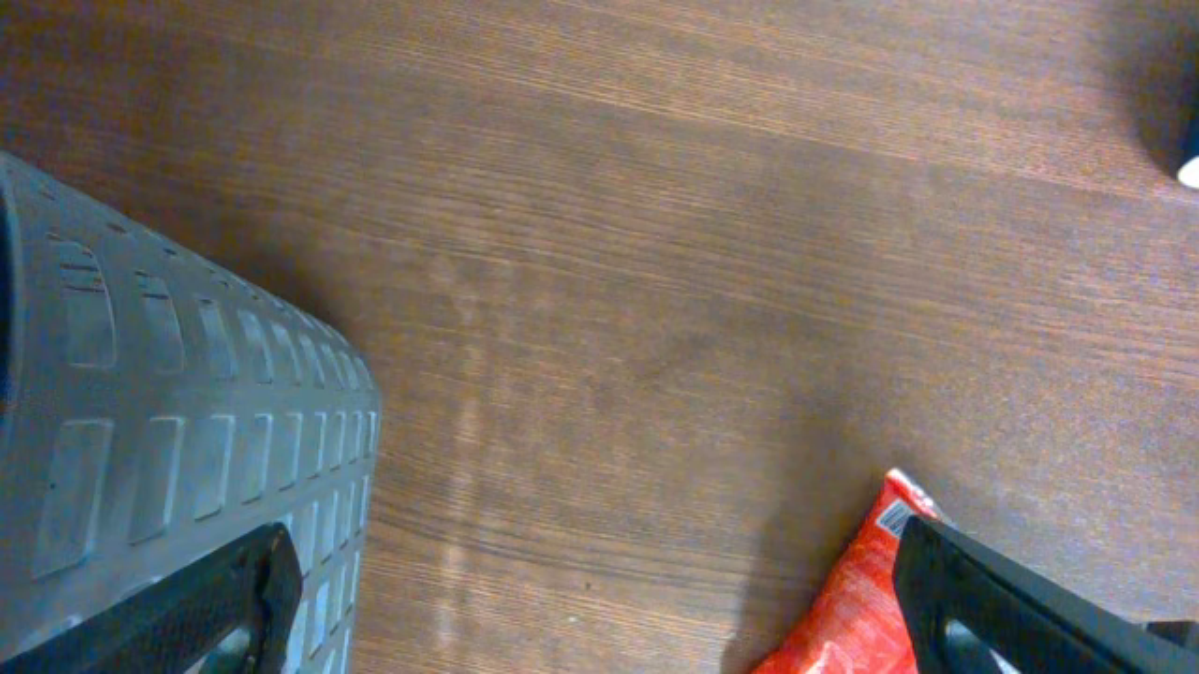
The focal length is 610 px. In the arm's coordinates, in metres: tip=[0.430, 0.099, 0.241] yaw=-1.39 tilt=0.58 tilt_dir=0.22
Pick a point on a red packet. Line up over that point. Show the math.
Red packet: at (847, 639)
Where the gripper would land: (610, 452)
Gap right in the image: about 0.122 m
Gap up in the image: about -0.089 m
Image right, in the arm's axes = (cos(yaw), sin(yaw)) = (cos(-1.39), sin(-1.39)) = (0.180, -0.984)
Image up, in the arm's axes = (-sin(yaw), cos(yaw)) = (0.984, 0.180)
Move = gap right * image right + gap up * image up = 0.122 * (0.180, -0.984) + (-0.089) * (0.984, 0.180) = (-0.066, -0.136) m
Goal = tip + move = (0.430, 0.099) + (-0.066, -0.136) = (0.364, -0.037) m
Length of the move = sqrt((-0.066)^2 + (-0.136)^2) = 0.151 m
Lined up to begin with (within 0.02 m)? 0.151 >= 0.02, so no
